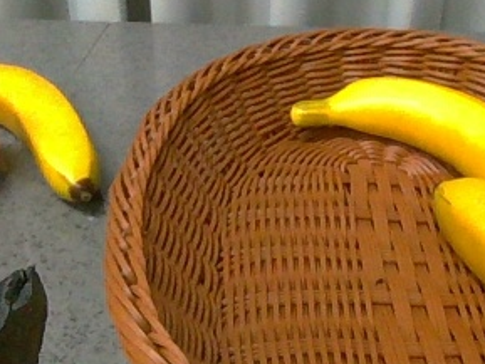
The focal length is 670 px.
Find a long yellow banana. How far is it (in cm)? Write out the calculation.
Position in the image: (26, 103)
Edge pixels: (16, 135), (60, 90)
Apparent size = sqrt((60 - 16)**2 + (135 - 90)**2) = 63 px
Actual size ~ 3.9 cm
Depth = focal length * actual size / apparent size = 670 * 3.9 / 63 = 41.5 cm
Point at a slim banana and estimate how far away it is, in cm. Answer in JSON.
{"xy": [438, 119], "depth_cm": 37.8}
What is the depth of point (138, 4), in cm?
64.1
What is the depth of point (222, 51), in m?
0.572
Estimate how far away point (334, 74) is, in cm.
42.5
